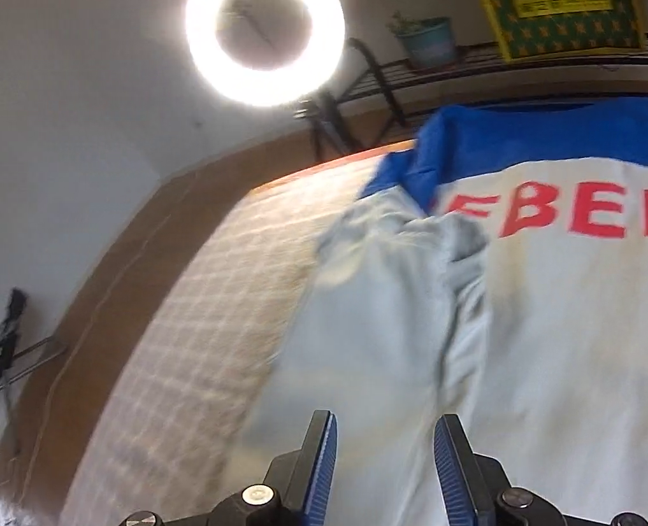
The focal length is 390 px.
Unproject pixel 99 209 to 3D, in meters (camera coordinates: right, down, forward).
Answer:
(-1.582, -0.415, 2.428)

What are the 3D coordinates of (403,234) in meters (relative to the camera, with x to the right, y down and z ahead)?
(0.057, -0.022, 0.282)

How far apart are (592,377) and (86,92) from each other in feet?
10.28

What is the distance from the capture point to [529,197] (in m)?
0.29

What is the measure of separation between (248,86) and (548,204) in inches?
20.74

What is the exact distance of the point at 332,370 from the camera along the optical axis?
0.811 feet

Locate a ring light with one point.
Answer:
[264, 30]

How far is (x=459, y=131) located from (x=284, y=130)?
1.61 m

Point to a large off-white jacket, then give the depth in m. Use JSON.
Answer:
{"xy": [630, 386], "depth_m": 0.157}

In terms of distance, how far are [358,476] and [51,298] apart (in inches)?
104.29

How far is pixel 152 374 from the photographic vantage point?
0.46 meters

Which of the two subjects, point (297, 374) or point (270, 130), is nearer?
point (297, 374)

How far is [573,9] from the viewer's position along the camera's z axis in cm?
58.3

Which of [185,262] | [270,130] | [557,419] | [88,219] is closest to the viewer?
[557,419]

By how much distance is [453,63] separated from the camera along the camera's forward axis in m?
0.91

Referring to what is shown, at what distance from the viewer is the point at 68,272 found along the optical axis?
2242 mm

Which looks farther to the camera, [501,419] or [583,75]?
[583,75]

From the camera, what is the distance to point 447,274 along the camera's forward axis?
0.801 feet

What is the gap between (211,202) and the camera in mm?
1742
